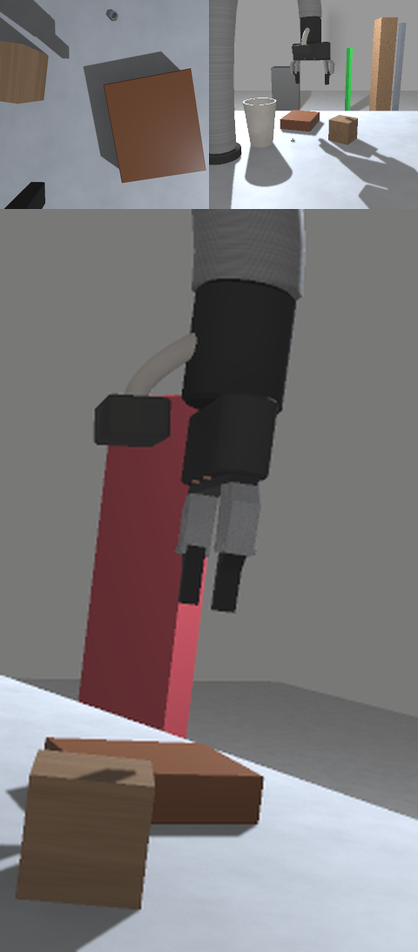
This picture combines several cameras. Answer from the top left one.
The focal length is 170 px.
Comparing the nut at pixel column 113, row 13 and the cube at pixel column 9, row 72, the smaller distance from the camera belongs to the cube.
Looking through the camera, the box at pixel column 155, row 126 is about 0.19 meters away.
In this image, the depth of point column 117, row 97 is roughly 0.19 meters.
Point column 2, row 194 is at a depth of 0.25 meters.
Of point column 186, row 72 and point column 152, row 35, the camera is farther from point column 152, row 35.
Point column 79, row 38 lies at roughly 0.22 meters from the camera.
